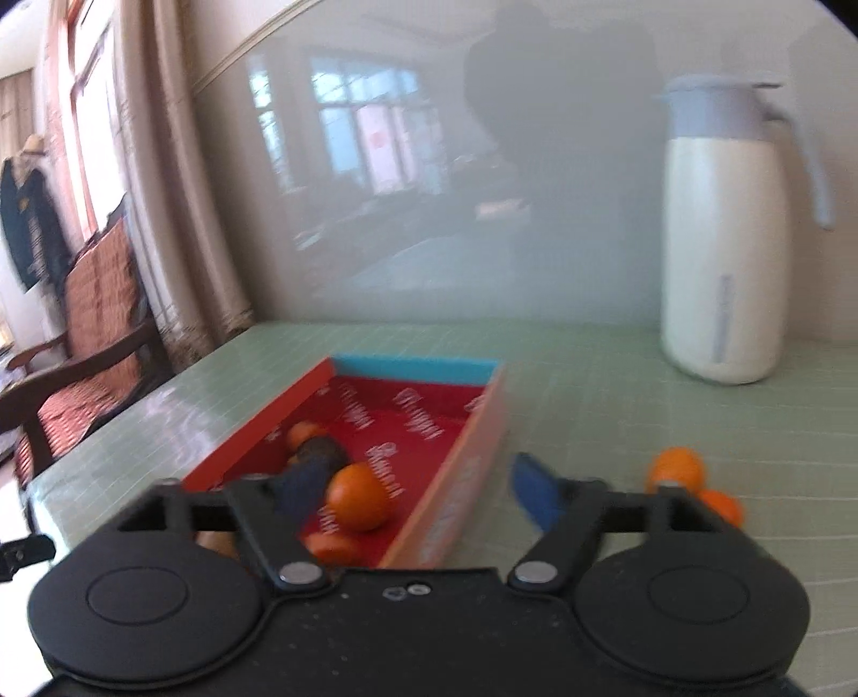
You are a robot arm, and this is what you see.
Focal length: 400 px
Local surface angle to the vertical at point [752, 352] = 3 deg
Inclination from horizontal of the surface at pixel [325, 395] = 85 deg
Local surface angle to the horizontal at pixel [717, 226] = 82 deg
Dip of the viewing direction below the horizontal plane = 25 deg
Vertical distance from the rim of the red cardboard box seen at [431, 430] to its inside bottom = 2.1 inches
